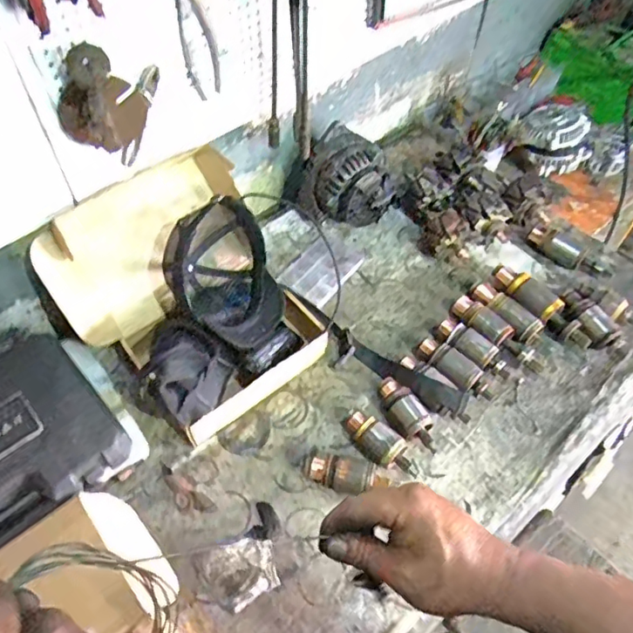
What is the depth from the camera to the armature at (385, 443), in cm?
87.3
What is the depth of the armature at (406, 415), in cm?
90.2
